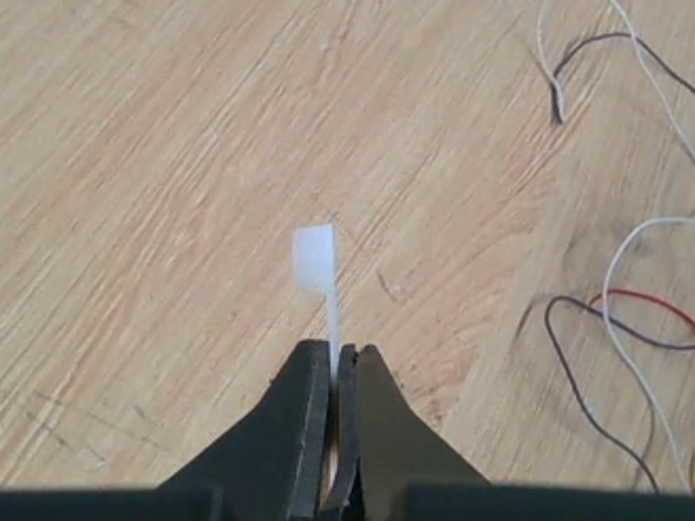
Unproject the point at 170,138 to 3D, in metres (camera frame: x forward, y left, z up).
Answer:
(0.351, 0.075, 0.052)

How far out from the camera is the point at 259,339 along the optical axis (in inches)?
12.72

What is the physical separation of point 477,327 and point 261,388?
4.09 inches

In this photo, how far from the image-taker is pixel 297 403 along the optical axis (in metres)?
0.109

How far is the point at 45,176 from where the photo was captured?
32.1cm

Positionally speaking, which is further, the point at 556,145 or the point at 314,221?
the point at 556,145

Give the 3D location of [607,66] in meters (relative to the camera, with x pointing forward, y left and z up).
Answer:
(0.479, -0.149, 0.111)

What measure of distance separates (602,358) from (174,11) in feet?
0.831

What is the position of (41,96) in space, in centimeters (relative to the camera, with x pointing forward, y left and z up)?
(33.7, 12.5, 6.7)

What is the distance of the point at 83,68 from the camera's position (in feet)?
1.149

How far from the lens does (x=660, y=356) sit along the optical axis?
0.393m

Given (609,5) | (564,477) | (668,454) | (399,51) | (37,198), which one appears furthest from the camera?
(609,5)

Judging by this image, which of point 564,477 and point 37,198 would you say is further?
point 564,477

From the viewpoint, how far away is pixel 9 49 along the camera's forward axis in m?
0.341

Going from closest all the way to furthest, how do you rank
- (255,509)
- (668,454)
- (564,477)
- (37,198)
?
(255,509), (37,198), (564,477), (668,454)

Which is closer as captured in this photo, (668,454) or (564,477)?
(564,477)

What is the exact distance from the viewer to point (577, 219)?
16.35 inches

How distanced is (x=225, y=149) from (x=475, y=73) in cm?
15.2

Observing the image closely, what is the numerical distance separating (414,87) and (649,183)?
0.459 feet

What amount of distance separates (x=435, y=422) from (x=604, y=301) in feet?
0.369

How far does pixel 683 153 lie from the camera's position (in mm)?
469

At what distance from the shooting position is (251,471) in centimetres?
8.6
